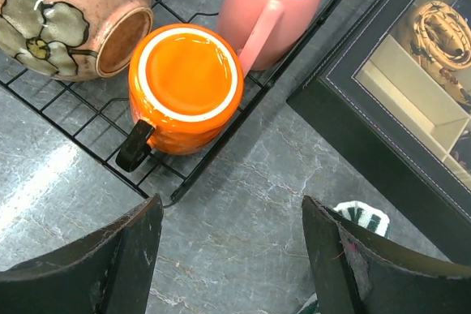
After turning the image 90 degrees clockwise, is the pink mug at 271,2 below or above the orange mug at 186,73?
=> Below
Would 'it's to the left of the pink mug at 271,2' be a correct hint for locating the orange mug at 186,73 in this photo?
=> Yes
